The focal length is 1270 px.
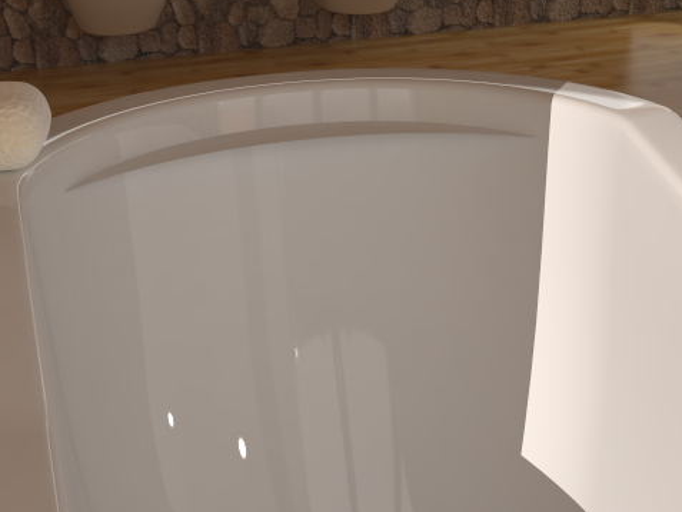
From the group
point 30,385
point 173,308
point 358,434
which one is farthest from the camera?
point 358,434

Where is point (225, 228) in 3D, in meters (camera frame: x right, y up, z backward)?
(-0.15, 0.04, -1.71)

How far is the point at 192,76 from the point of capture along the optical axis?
179 inches

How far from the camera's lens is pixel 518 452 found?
1.72 m

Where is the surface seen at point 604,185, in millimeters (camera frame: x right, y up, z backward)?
(324, 87, -1561)

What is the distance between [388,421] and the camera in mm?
1786

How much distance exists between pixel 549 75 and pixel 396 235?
2816mm

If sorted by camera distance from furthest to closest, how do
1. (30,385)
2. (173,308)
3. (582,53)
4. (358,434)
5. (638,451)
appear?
(582,53)
(358,434)
(173,308)
(638,451)
(30,385)

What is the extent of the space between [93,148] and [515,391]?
648mm

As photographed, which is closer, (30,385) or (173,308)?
(30,385)

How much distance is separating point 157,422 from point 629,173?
68cm

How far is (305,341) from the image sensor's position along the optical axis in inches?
69.8

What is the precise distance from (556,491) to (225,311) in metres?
0.51

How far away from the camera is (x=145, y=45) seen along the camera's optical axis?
15.6 ft

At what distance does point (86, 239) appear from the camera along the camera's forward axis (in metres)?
1.54

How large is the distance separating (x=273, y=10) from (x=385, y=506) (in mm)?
3345

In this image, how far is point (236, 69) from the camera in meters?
4.63

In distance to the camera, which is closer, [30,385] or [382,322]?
[30,385]

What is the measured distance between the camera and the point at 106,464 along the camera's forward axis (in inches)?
60.9

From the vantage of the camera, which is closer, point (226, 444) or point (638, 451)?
point (638, 451)

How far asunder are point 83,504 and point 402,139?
26.0 inches

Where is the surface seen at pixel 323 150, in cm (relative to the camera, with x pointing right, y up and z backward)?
(-2, 14, -173)

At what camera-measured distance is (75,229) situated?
4.97 feet
